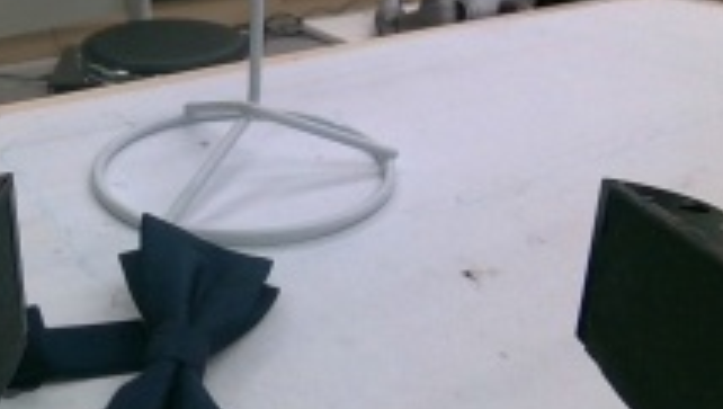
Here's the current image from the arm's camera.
**Farther one, pixel (119, 69) or pixel (410, 157)?
1. pixel (119, 69)
2. pixel (410, 157)**
1

**If you measured straight from pixel (123, 65) to pixel (488, 62) with a ruler, what would you get?
1. 0.466 m
2. 2.420 m
3. 0.807 m
4. 1.397 m**
3

**Seen from the camera, which is farther off, pixel (52, 312) or pixel (123, 65)?
1. pixel (123, 65)
2. pixel (52, 312)**
1

